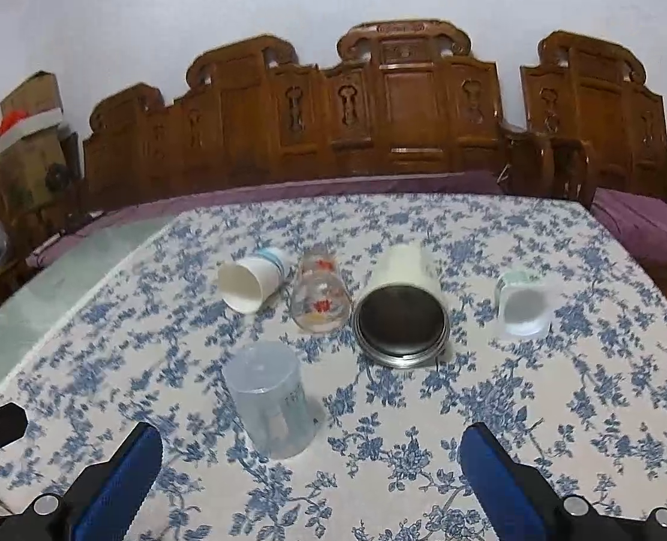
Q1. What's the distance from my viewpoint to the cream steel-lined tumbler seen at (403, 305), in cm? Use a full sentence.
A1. In this image, the depth of the cream steel-lined tumbler seen at (403, 305) is roughly 36.0 cm.

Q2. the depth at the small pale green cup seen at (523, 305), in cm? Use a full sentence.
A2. The range from the camera to the small pale green cup seen at (523, 305) is 34.8 cm.

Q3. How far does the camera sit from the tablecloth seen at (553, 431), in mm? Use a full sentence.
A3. In this image, the depth of the tablecloth seen at (553, 431) is roughly 253 mm.

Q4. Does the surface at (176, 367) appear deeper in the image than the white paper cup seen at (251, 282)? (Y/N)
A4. N

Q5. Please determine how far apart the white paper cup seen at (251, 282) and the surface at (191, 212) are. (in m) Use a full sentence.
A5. Taking depth into account, the white paper cup seen at (251, 282) and the surface at (191, 212) are 0.566 m apart.

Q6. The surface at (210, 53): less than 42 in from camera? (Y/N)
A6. N

